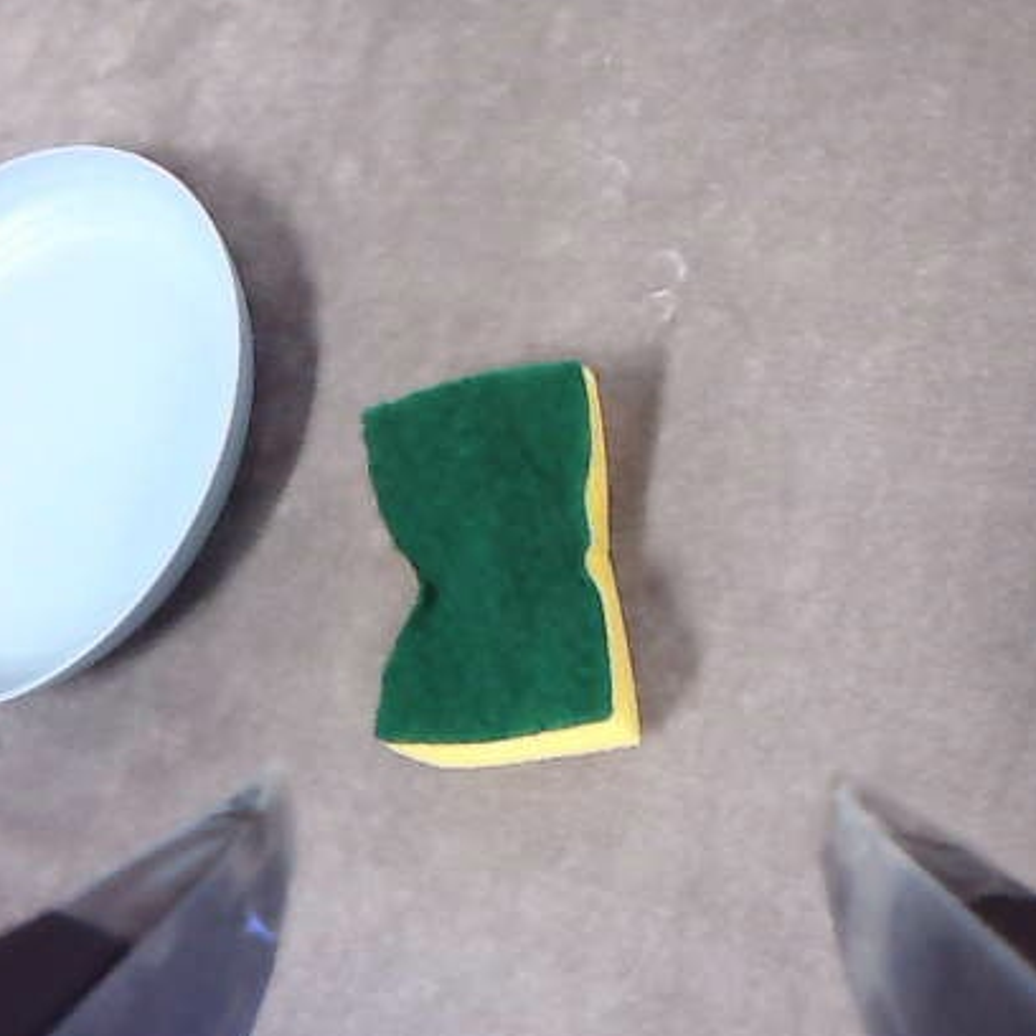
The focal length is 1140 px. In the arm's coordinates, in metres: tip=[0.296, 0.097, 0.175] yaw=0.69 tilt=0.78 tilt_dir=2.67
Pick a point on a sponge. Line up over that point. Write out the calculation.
Sponge: pixel (509, 664)
Where the gripper would land: (800, 896)
Offset right in the picture ~ -0.062 m
Offset up in the picture ~ 0.054 m
Picture right, in the arm's axes = (cos(yaw), sin(yaw)) = (cos(0.69), sin(0.69)) = (0.771, 0.637)
Picture up, in the arm's axes = (-sin(yaw), cos(yaw)) = (-0.637, 0.771)
Move = offset right * picture right + offset up * picture up = -0.062 * (0.771, 0.637) + 0.054 * (-0.637, 0.771) = (-0.082, 0.002) m
Target = tip + move = (0.296, 0.097) + (-0.082, 0.002) = (0.214, 0.099) m
Length of the move = sqrt((-0.082)**2 + 0.002**2) = 0.082 m
Lined up to begin with (within 0.02 m)? 0.082 >= 0.02, so no
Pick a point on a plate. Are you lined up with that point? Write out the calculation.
Plate: pixel (24, 422)
Where the gripper would land: (800, 896)
Offset right in the picture ~ -0.271 m
Offset up in the picture ~ 0.170 m
Picture right, in the arm's axes = (cos(yaw), sin(yaw)) = (cos(0.69), sin(0.69)) = (0.771, 0.637)
Picture up, in the arm's axes = (-sin(yaw), cos(yaw)) = (-0.637, 0.771)
Move = offset right * picture right + offset up * picture up = -0.271 * (0.771, 0.637) + 0.170 * (-0.637, 0.771) = (-0.317, -0.042) m
Target = tip + move = (0.296, 0.097) + (-0.317, -0.042) = (-0.021, 0.055) m
Length of the move = sqrt((-0.317)**2 + (-0.042)**2) = 0.320 m
Lined up (within 0.02 m)? 0.320 >= 0.02, so no
